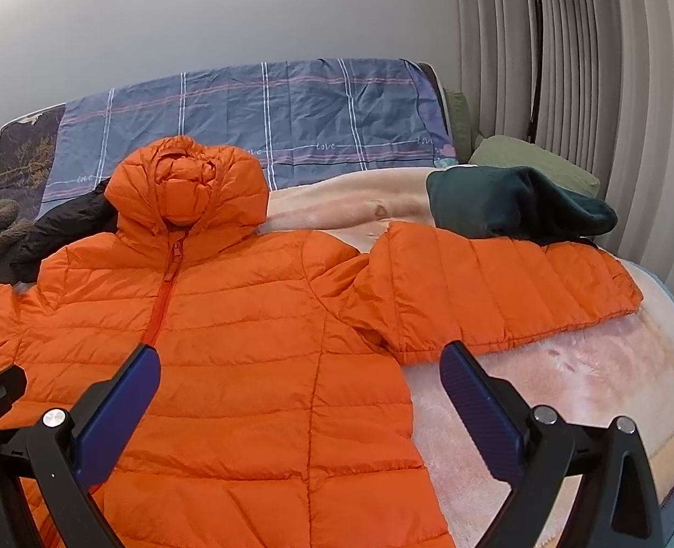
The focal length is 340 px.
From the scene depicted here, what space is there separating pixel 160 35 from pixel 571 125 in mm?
1598

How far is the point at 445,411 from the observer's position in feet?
0.737

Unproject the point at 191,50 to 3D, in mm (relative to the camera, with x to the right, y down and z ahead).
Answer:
(-571, -897, 1019)

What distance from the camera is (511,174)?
0.363 meters

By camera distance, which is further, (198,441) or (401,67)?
(401,67)

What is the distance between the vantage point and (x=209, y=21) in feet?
3.218

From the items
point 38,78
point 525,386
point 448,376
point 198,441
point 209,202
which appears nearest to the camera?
point 448,376

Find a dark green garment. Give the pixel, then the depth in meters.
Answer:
(514, 211), 0.364 meters

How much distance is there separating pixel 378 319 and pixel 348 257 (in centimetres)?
12.1

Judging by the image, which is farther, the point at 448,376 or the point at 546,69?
the point at 546,69

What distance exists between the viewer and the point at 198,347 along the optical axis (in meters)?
0.278

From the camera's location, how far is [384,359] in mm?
260

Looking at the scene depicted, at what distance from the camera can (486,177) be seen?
0.399 m

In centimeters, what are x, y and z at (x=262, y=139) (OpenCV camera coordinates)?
(-24.7, -45.6, 104.0)

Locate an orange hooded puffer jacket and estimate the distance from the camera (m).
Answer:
[230,347], 0.277 m

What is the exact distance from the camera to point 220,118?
3.340ft

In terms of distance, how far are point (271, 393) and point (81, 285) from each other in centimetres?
30.1

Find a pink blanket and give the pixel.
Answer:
(579,385)

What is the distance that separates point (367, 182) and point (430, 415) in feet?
2.015

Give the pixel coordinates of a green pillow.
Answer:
(535, 162)

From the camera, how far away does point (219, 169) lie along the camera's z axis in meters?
0.411
